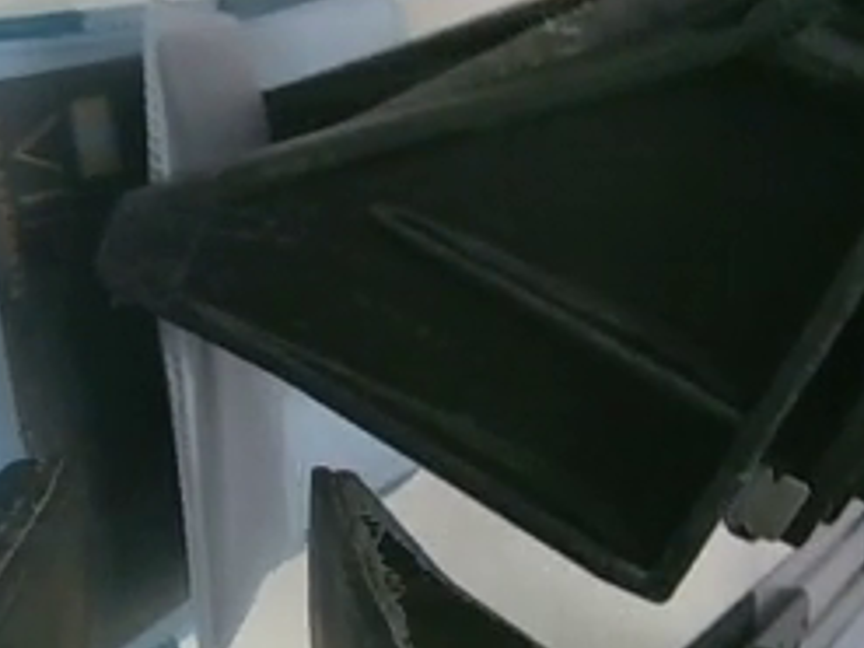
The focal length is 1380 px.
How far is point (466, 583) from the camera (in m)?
0.340
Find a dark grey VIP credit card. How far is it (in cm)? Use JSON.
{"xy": [57, 141], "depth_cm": 19.7}
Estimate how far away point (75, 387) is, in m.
0.203
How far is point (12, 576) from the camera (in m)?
0.107
